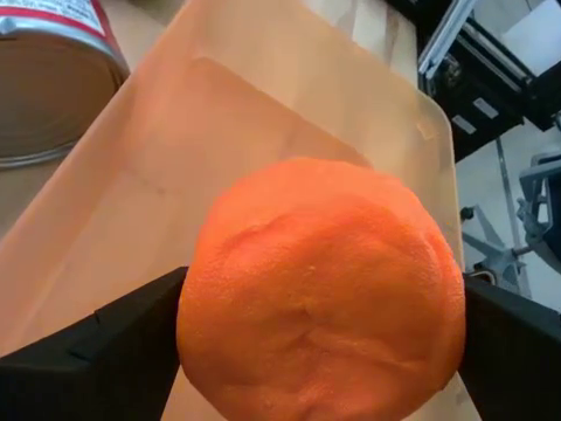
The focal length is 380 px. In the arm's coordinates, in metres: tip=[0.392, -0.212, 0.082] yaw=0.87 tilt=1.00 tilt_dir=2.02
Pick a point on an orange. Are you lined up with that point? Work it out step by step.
Orange: pixel (319, 294)
Where the gripper would land if lowered straight down: (316, 279)
Offset right in the picture ~ -0.017 m
Offset up in the picture ~ -0.013 m
Picture right, in the arm's axes = (cos(yaw), sin(yaw)) = (cos(0.87), sin(0.87)) = (0.645, 0.764)
Picture up, in the arm's axes = (-sin(yaw), cos(yaw)) = (-0.764, 0.645)
Move = offset right * picture right + offset up * picture up = -0.017 * (0.645, 0.764) + (-0.013) * (-0.764, 0.645) = (-0.001, -0.021) m
Target = tip + move = (0.392, -0.212) + (-0.001, -0.021) = (0.391, -0.233) m
Length of the move = sqrt((-0.001)**2 + (-0.021)**2) = 0.021 m
Lined up (within 0.02 m)? 0.021 >= 0.02, so no
